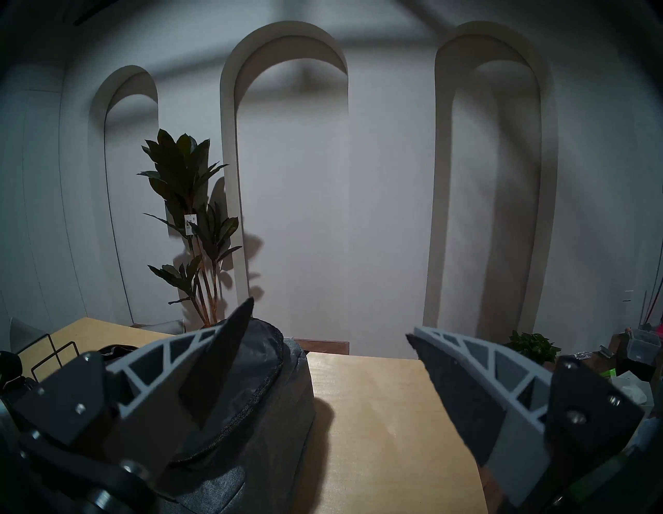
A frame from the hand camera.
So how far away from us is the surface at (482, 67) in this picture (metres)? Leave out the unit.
1.37
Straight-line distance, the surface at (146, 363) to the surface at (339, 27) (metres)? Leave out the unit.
1.81
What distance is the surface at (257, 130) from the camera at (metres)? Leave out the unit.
1.66
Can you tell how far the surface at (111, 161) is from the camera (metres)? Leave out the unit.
1.84
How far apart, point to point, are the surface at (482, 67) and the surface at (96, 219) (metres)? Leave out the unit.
3.09
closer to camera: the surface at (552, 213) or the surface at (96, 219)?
surface at (552, 213)
